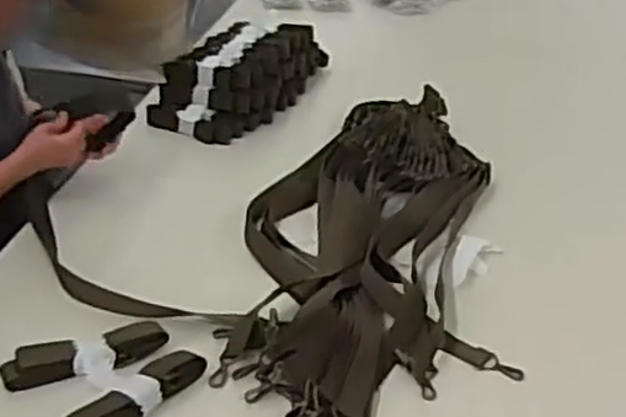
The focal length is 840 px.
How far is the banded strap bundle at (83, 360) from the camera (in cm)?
104.2
